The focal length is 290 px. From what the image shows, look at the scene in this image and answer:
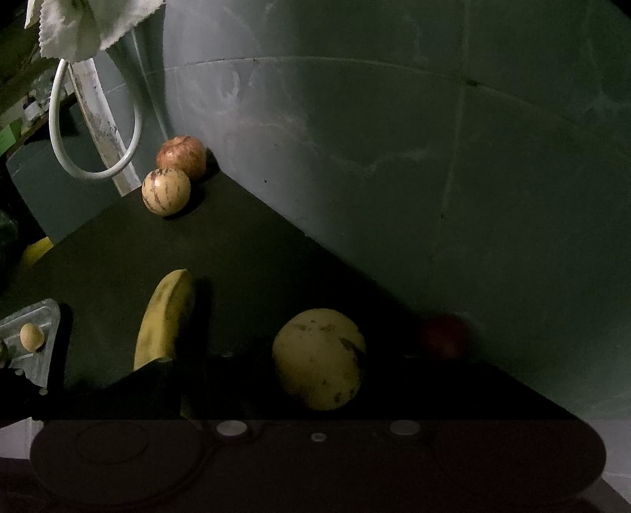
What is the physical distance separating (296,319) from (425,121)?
0.109 meters

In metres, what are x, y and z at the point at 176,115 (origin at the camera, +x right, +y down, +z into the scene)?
(-0.230, -0.249, 0.385)

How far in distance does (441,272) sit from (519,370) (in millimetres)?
76

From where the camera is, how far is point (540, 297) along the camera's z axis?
104 mm

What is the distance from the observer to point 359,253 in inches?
8.10

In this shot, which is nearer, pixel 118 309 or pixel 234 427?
pixel 234 427

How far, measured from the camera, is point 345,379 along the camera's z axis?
0.128 meters

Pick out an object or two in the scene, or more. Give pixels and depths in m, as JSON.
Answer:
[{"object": "yellow melon", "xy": [318, 359], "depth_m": 0.128}]

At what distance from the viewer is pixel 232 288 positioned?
21.9cm

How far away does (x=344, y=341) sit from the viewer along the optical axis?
0.133m

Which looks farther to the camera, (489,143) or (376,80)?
(376,80)

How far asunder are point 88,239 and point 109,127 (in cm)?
34.6

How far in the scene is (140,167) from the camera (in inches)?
21.75

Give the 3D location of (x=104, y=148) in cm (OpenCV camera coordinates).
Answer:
(-47.1, -26.7, 47.8)

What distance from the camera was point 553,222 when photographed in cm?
8.4

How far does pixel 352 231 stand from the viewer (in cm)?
19.8

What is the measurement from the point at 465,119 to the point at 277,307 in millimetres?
164

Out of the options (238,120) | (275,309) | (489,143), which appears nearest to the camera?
(489,143)
